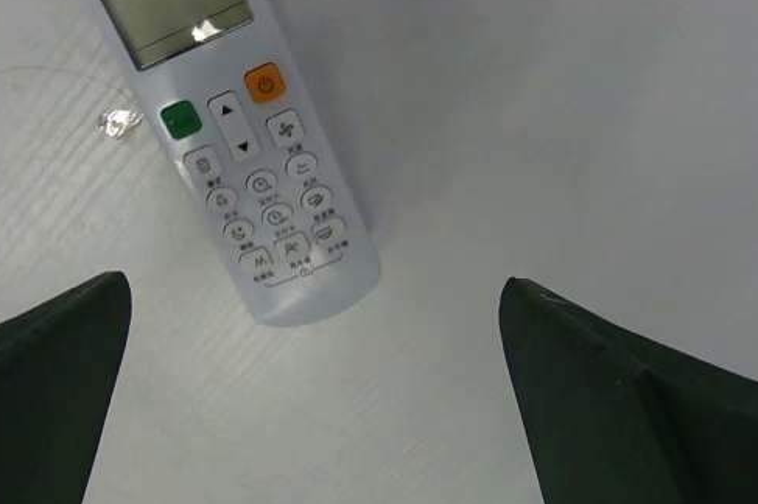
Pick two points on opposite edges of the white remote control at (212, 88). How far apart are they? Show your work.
Real size ≈ 4.6 cm
Edges: (147, 118), (290, 53)
Size in the image = sqrt((290 - 147)^2 + (118 - 53)^2) = 157 px
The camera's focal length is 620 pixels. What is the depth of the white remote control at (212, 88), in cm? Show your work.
Distance from the camera = focal length * real size / size in the image = 620 * 4.6 / 157 = 18.2 cm
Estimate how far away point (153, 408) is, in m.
0.232
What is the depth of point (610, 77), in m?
0.205
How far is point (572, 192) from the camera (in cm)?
21.8
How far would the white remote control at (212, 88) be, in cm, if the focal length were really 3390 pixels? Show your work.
Distance from the camera = focal length * real size / size in the image = 3390 * 4.6 / 157 = 99.3 cm
